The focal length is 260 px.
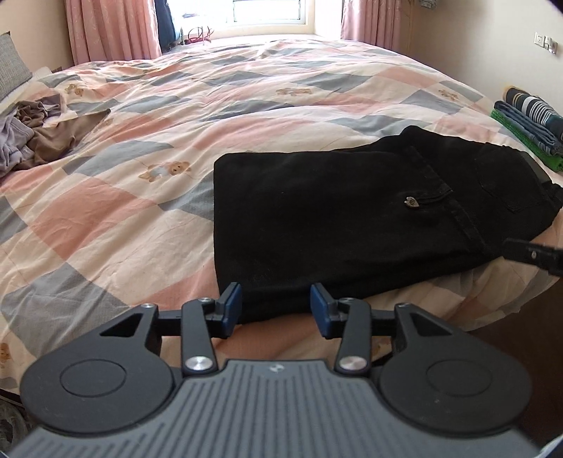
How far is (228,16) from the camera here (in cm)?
203.7

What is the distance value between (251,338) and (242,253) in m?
0.071

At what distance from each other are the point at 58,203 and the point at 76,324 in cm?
20.9

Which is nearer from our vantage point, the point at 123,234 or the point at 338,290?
the point at 338,290

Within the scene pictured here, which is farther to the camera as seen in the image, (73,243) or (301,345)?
(73,243)

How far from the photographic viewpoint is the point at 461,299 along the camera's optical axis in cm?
21.7

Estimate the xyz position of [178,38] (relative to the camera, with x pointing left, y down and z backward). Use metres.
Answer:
(0.891, -1.684, -1.823)

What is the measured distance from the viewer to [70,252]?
23.8 cm

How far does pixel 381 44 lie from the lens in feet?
5.547

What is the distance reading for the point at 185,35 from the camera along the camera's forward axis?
183.9 cm

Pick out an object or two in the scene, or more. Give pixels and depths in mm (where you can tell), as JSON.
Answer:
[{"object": "bright window", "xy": [267, 12]}, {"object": "folded black trousers", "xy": [345, 218], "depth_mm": 245}, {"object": "bed", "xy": [246, 105], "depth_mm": 520}, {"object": "quilt", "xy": [147, 211], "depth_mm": 284}]

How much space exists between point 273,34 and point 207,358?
292.6 centimetres

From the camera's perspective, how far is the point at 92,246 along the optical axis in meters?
0.245

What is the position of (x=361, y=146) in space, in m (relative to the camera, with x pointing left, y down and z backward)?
(-0.120, -0.110, -0.349)

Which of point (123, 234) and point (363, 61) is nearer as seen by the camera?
point (123, 234)

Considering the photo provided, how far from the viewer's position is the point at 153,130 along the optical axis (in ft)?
1.503

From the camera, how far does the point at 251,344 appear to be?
19.0cm

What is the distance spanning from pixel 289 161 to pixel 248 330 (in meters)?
0.182
